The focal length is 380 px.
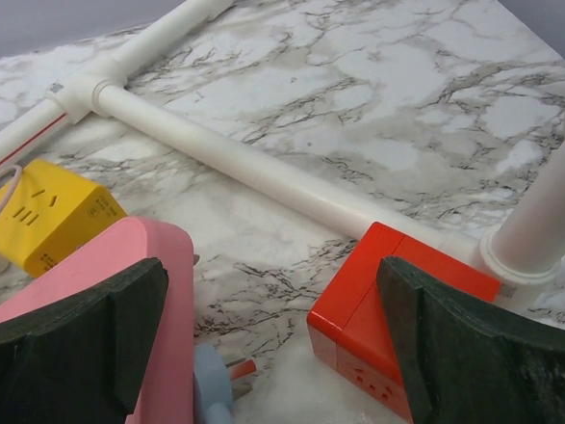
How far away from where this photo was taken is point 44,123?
321 mm

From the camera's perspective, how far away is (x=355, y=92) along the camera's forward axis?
0.323 m

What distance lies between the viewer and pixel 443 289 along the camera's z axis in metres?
0.104

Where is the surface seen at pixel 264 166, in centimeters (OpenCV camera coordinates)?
(-1.2, -3.0, 25.0)

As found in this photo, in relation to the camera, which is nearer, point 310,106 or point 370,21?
point 310,106

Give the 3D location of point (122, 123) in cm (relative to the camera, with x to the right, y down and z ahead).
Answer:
(-14.3, -7.9, 33.9)

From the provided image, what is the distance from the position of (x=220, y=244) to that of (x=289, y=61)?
8.07 inches

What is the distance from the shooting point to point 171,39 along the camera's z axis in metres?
0.390

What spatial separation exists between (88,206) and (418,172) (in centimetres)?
21.1

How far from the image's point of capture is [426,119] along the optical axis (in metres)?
0.293

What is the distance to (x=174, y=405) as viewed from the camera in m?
0.143

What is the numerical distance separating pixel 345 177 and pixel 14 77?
1.265 ft

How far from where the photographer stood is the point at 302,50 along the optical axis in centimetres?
37.0

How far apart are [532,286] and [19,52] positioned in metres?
0.551

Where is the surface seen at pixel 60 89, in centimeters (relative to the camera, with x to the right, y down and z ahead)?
(-19.1, -10.6, 32.5)

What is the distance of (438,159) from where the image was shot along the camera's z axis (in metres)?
0.268

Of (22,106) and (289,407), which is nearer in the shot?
(289,407)

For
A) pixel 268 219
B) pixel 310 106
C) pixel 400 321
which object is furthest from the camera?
pixel 310 106

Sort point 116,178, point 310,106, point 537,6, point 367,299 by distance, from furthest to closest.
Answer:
1. point 537,6
2. point 310,106
3. point 116,178
4. point 367,299

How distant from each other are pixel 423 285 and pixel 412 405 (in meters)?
0.039

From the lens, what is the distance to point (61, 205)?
206 mm

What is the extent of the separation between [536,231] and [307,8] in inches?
14.44
